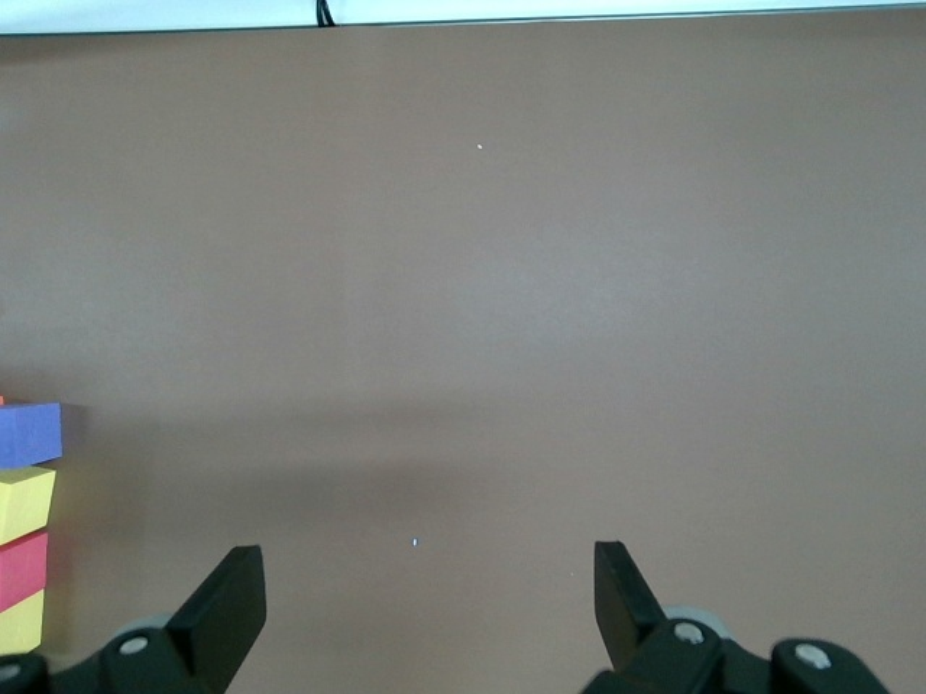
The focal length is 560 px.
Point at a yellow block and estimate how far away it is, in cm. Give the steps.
Location: (26, 487)
Opposite edges: (27, 467), (27, 532)
Apparent size = 532 - 467 = 65 px
Actual size ~ 6.8 cm
Depth = focal length * actual size / apparent size = 560 * 6.8 / 65 = 58.6 cm
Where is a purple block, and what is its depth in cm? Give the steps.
Location: (31, 427)
Opposite edges: (31, 404), (31, 464)
Apparent size = 464 - 404 = 60 px
Actual size ~ 6.2 cm
Depth = focal length * actual size / apparent size = 560 * 6.2 / 60 = 57.9 cm
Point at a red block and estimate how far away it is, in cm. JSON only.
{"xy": [23, 557], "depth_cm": 57.9}
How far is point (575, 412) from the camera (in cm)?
59.7
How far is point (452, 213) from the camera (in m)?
0.60
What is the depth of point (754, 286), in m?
0.59
